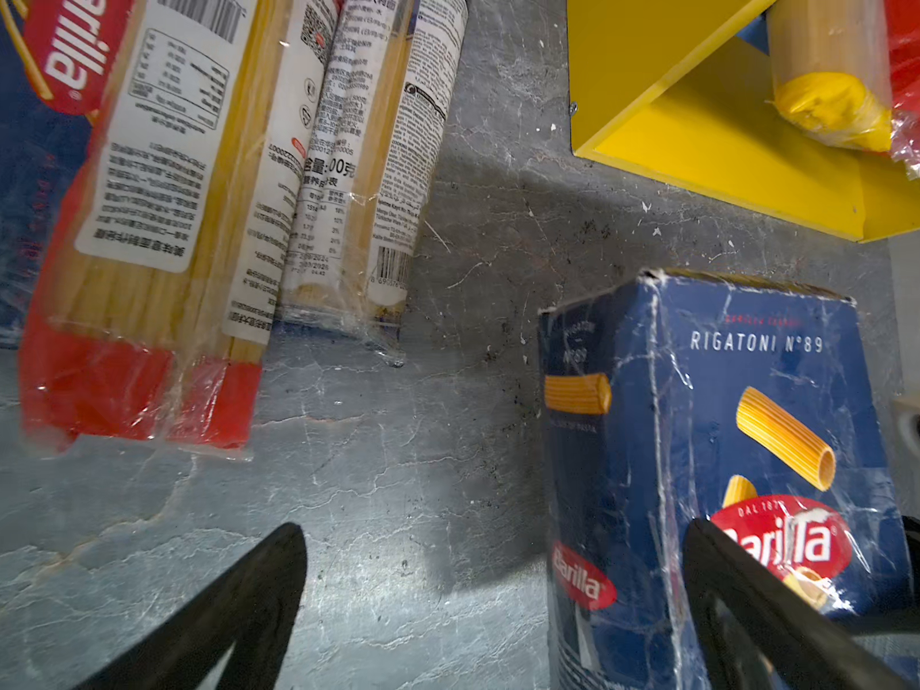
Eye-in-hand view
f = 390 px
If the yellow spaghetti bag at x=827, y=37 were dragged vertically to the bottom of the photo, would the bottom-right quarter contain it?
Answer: yes
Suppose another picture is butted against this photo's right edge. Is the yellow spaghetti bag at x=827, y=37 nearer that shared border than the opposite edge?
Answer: yes
